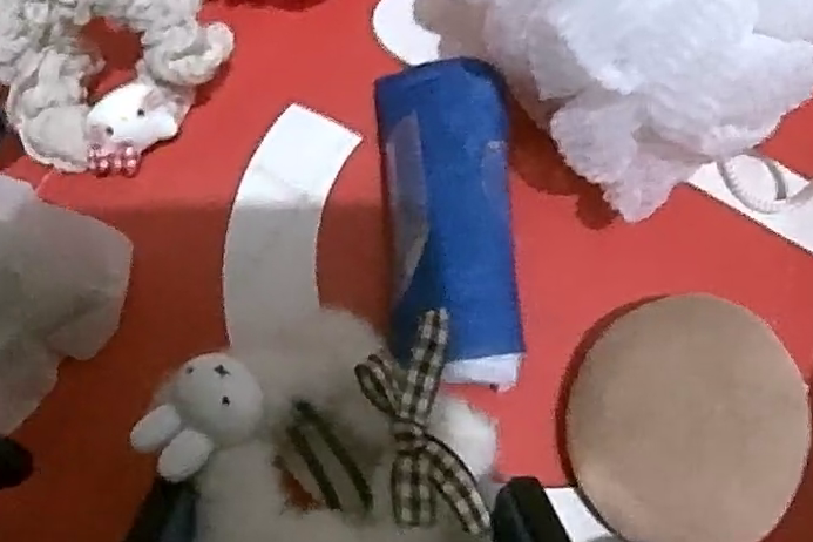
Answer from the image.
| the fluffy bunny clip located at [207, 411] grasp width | 16 millimeters. |
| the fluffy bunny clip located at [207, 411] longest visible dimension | 22 millimeters. |
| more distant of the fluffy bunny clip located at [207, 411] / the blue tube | The blue tube. |
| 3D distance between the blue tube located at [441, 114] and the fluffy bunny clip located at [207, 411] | 78 millimeters. |
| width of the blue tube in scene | 25 millimeters. |
